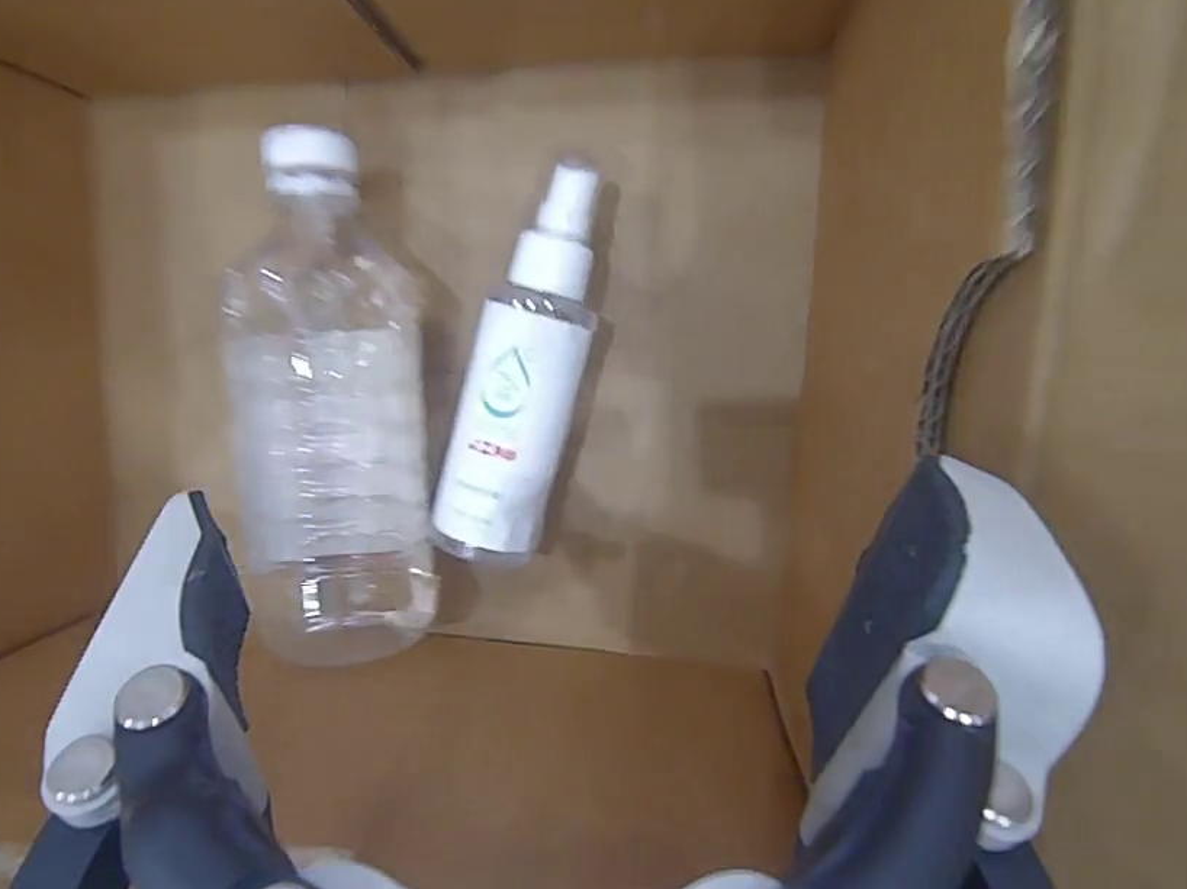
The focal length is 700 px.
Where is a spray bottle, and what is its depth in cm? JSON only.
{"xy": [517, 383], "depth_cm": 21.5}
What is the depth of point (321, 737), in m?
0.227
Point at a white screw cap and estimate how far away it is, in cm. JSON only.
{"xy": [309, 151], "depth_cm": 21.6}
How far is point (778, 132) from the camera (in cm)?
24.0
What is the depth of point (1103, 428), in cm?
9.2
